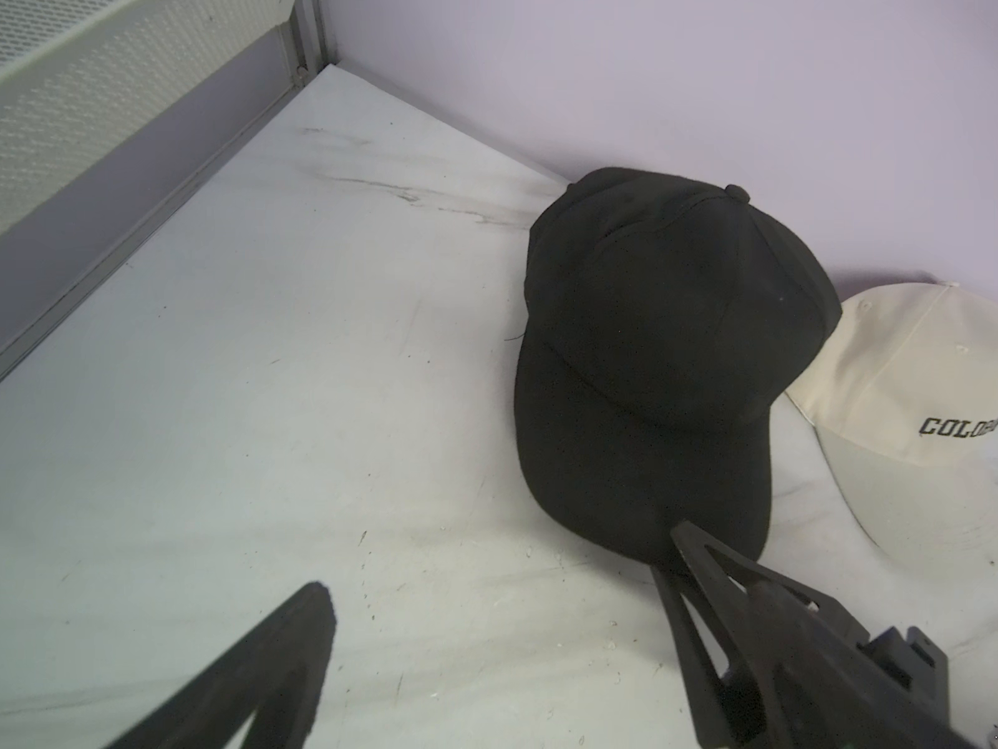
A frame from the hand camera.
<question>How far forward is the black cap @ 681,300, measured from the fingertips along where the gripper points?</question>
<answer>6.1 in</answer>
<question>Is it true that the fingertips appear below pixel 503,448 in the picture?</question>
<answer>yes</answer>
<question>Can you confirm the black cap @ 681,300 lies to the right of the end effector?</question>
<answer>yes</answer>
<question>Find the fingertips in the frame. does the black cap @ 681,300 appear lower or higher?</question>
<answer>higher</answer>
